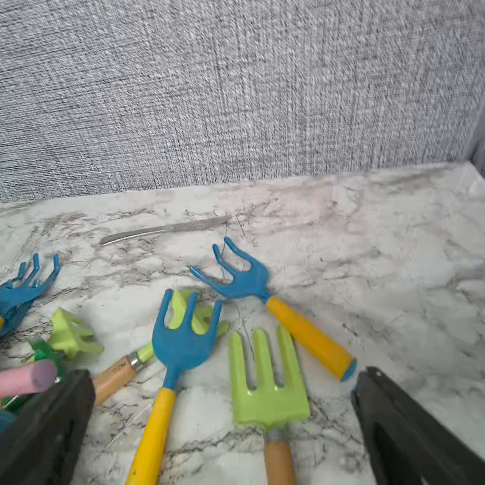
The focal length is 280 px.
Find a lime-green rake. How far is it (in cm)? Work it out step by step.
Pixel: (268, 406)
Endpoints: (233, 412), (307, 401)
Size in pixels = sqrt((307 - 233)^2 + (412 - 401)^2) = 75 px
True size: about 7.0 cm
Distance from the camera = focal length * true size / size in pixels = 280 * 7.0 / 75 = 26.1 cm
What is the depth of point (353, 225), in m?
0.405
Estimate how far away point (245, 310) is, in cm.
34.6
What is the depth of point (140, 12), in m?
0.412
